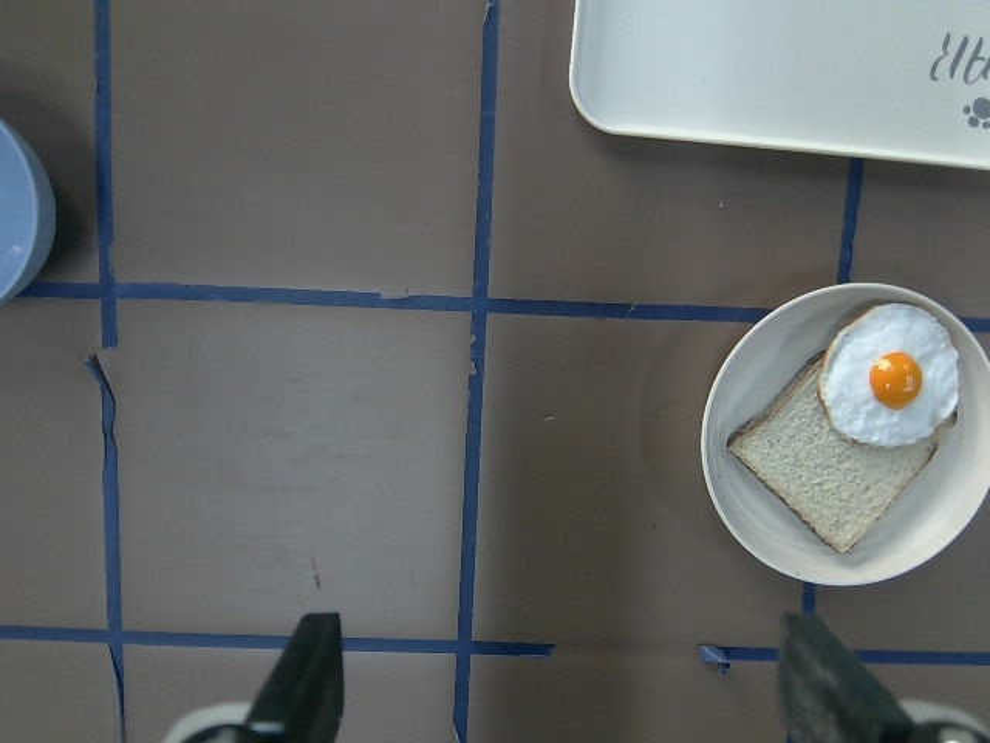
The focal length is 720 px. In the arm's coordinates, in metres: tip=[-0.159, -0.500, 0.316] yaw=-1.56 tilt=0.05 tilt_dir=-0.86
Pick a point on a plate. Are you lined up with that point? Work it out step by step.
Plate: at (939, 502)
Spot straight below the gripper: (504, 419)
Offset right in the image ≈ 0.294 m
Offset up in the image ≈ -0.062 m
Image right, in the arm's axes = (cos(yaw), sin(yaw)) = (cos(-1.56), sin(-1.56)) = (0.011, -1.000)
Image up, in the arm's axes = (-sin(yaw), cos(yaw)) = (1.000, 0.011)
Move = offset right × image right + offset up × image up = 0.294 × (0.011, -1.000) + (-0.062) × (1.000, 0.011) = (-0.059, -0.295) m
Goal = tip + move = (-0.159, -0.500) + (-0.059, -0.295) = (-0.218, -0.795) m
Length of the move = √((-0.059)² + (-0.295)²) = 0.301 m
Lined up (within 0.02 m)? 0.301 ≥ 0.02, so no
